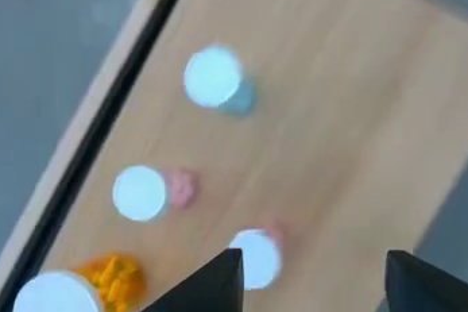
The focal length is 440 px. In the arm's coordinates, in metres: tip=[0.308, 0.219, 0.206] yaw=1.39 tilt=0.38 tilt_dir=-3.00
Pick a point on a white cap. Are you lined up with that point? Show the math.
White cap: pixel (58, 303)
Going straight down, the gripper lands at: (326, 227)
Gap right in the picture ≈ -0.126 m
Gap up in the picture ≈ -0.032 m
Picture right, in the arm's axes = (cos(yaw), sin(yaw)) = (cos(1.39), sin(1.39)) = (0.180, 0.984)
Picture up, in the arm's axes = (-sin(yaw), cos(yaw)) = (-0.984, 0.180)
Move = gap right * picture right + gap up * picture up = -0.126 * (0.180, 0.984) + (-0.032) * (-0.984, 0.180) = (0.009, -0.130) m
New position = tip + move = (0.308, 0.219) + (0.009, -0.130) = (0.317, 0.089) m
Distance to move = sqrt(0.009^2 + (-0.130)^2) = 0.130 m
Lined up (within 0.02 m)? 0.130 >= 0.02, so no
